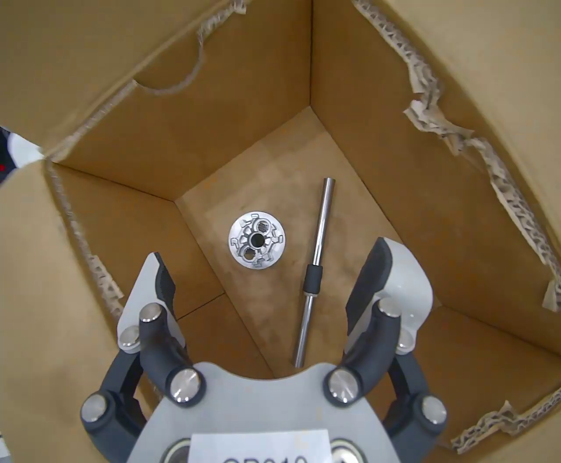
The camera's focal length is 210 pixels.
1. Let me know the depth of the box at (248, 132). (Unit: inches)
10.3 in.
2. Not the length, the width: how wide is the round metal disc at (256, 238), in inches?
Maybe 2.9 in.
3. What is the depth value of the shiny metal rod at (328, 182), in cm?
It's about 26.2 cm away.
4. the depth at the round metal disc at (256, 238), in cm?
Close to 27.5 cm.
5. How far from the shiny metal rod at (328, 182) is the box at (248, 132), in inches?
Estimated: 4.6 in.
